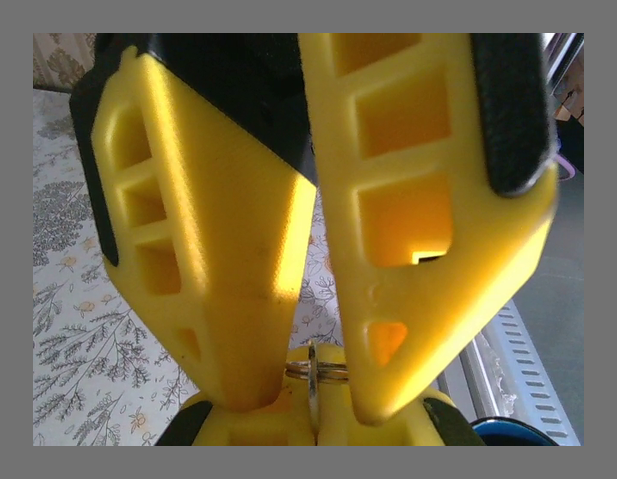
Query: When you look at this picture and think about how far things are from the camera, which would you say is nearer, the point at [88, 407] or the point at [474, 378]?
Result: The closer one is the point at [88, 407].
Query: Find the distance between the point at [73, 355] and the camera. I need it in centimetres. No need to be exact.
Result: The camera is 29 cm from the point at [73, 355].
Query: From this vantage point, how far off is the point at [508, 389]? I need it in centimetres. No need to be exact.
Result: Its depth is about 32 cm.
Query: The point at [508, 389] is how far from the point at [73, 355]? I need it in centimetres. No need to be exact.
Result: Around 40 cm, point to point.
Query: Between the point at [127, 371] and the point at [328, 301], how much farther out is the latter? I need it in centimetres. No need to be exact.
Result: 8 cm behind.
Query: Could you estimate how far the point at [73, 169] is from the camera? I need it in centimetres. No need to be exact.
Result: It's roughly 47 cm from the lens.
